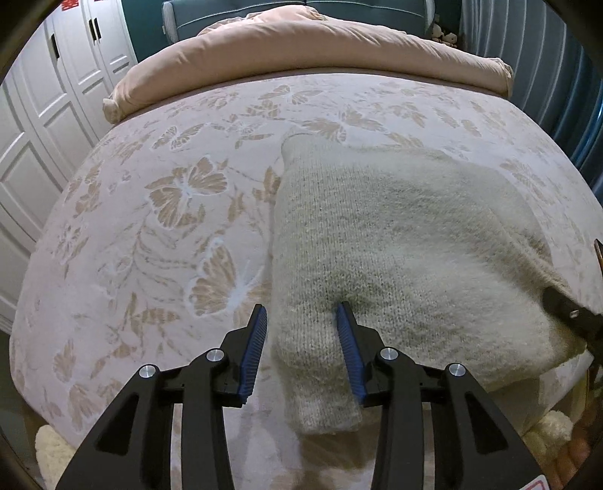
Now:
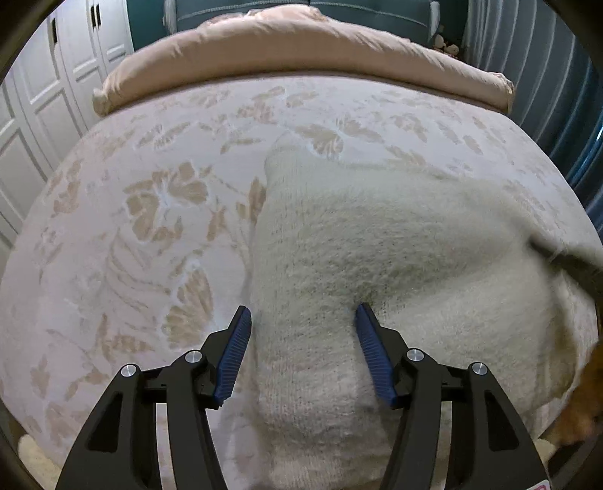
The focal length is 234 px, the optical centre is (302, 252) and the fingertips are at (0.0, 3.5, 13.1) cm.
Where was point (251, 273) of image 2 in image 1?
[269, 245]
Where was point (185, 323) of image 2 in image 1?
[211, 292]
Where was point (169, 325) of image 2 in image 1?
[195, 295]
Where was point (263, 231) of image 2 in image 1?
[279, 211]
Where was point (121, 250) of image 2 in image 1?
[147, 236]
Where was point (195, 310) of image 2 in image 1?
[219, 280]
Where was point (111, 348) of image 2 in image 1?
[140, 322]
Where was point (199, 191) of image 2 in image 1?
[218, 181]
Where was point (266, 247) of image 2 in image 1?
[283, 223]
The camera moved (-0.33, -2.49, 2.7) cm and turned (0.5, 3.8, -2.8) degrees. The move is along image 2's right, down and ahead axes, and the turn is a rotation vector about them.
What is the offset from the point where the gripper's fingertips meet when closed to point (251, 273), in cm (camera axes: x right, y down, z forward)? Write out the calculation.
In image 1: (269, 245)
Lens distortion: small
Without the rotation = (269, 245) rotated by (-0.5, -3.8, 2.8) degrees = (253, 245)
Shift in y = 245 - 273 = -28 px
Pixels from centre = 245 - 252 = -7 px
Depth = (focal length × move down - pixels from centre × move ahead) / shift = (234 × (-2.49) - (-7) × 2.7) / (-28) = (-582.66 - (-18.9)) / (-28) = -563.76 / (-28) = 20.1 cm
Right of the camera = (x - centre x) × depth / focal length = (251 - 302) × 20.1 / 234 = -4.4 cm
Down from the camera = (y - centre y) × depth / focal length = (273 - 252) × 20.1 / 234 = 1.8 cm
From the fingertips = (right, down, depth) - fingertips = (-4.4, 1.8, 20.1) - (0.0, 3.5, 13.1) = (-4.4, -1.7, 7.0) cm
Between the fingers? no
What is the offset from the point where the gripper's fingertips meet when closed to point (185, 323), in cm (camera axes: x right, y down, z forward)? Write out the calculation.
In image 1: (211, 292)
Lens distortion: too large to triangulate
Depth ≈ 17.0 cm
Right of the camera ≈ -9.6 cm
Down from the camera ≈ 5.9 cm
From the fingertips = (right, down, depth) - fingertips = (-9.6, 5.9, 17.0) - (0.0, 3.5, 13.1) = (-9.6, 2.4, 3.9) cm
Between the fingers? no
